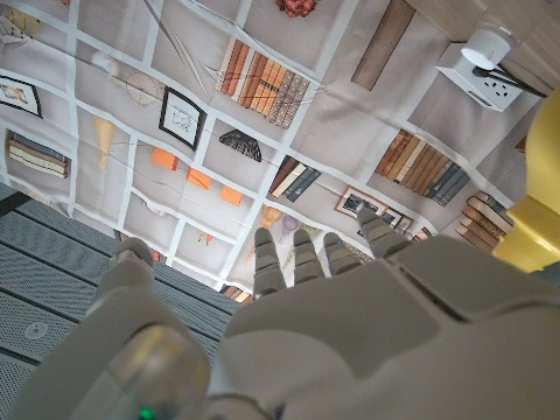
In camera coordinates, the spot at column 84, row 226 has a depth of 151.6 centimeters.
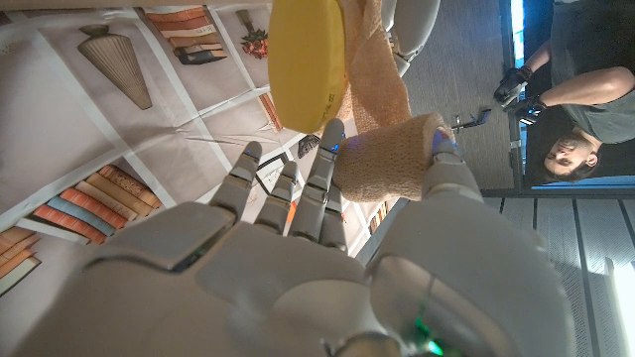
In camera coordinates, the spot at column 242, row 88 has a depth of 56.5 centimeters.
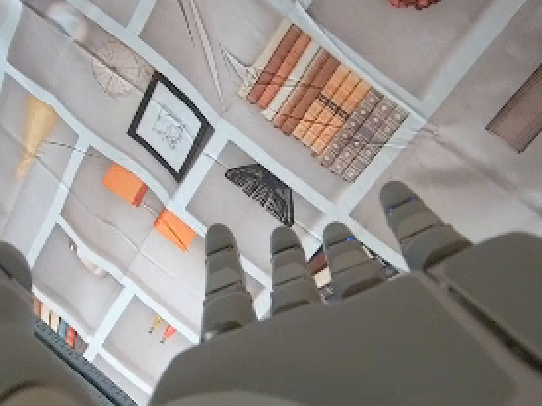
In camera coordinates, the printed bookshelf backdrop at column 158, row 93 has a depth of 58.3 centimeters.
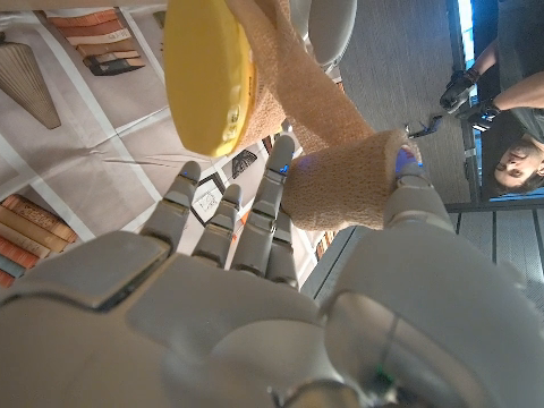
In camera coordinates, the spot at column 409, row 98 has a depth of 180.6 centimeters.
